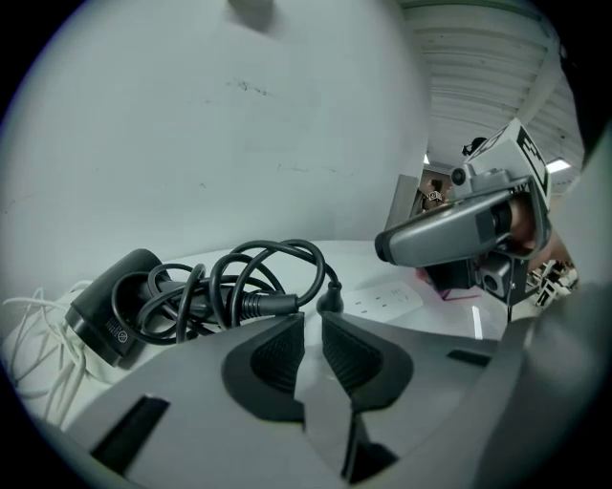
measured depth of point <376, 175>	0.594 m.
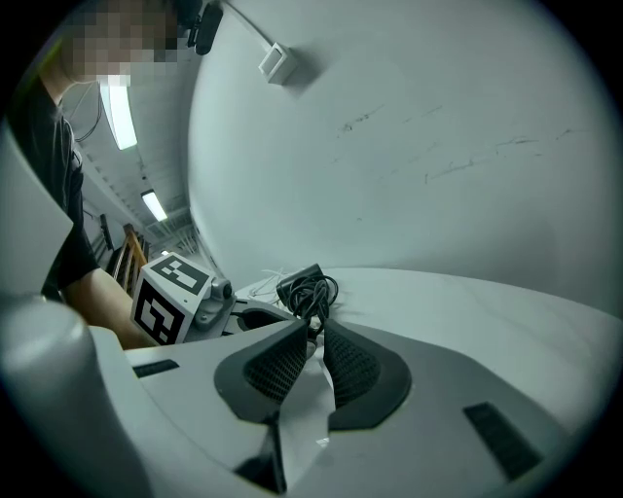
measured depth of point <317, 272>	0.315 m.
